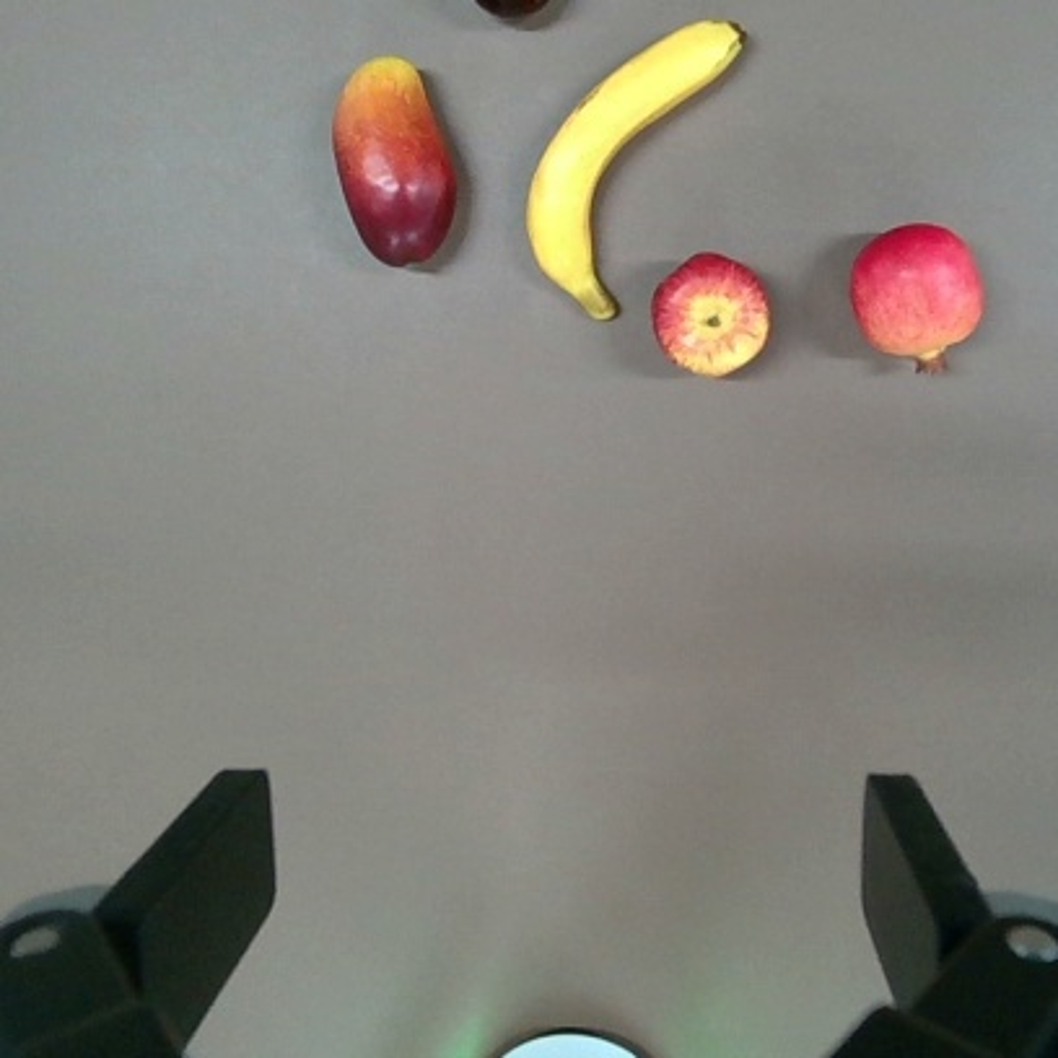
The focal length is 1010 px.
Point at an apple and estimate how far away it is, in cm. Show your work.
Pixel: (711, 317)
Edges: (664, 352), (759, 281)
Size in pixels = √((759 − 664)² + (352 − 281)²) = 119 px
Physical size ≈ 6.9 cm
Distance from the camera = focal length × physical size ÷ size in pixels = 1010 × 6.9 ÷ 119 = 58.6 cm
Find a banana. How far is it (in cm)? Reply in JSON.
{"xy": [608, 154], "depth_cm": 59.7}
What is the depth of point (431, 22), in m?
0.620
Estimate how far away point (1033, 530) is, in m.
0.653
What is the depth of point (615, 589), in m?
0.673
